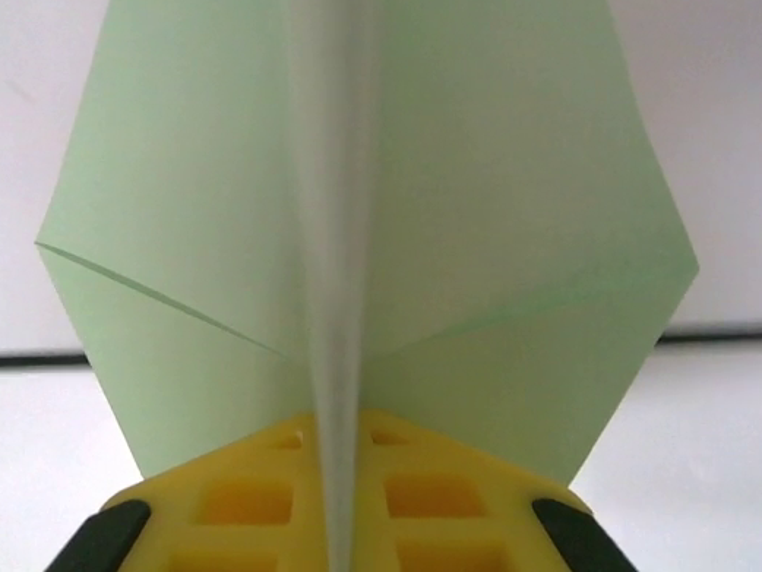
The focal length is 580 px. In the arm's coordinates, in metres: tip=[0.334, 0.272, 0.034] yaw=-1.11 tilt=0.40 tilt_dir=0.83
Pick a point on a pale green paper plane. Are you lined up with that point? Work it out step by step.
Pale green paper plane: at (209, 163)
Going straight down, the gripper lands at: (350, 402)
Offset right in the image ≈ -0.028 m
Offset up in the image ≈ 0.045 m
Image right, in the arm's axes = (cos(yaw), sin(yaw)) = (cos(-1.11), sin(-1.11)) = (0.445, -0.896)
Image up, in the arm's axes = (-sin(yaw), cos(yaw)) = (0.896, 0.445)
Move = offset right × image right + offset up × image up = -0.028 × (0.445, -0.896) + 0.045 × (0.896, 0.445) = (0.028, 0.045) m
New position = tip + move = (0.334, 0.272) + (0.028, 0.045) = (0.362, 0.317) m
Length of the move = √(0.028² + 0.045²) = 0.053 m
Lined up (within 0.02 m)? 0.053 ≥ 0.02, so no
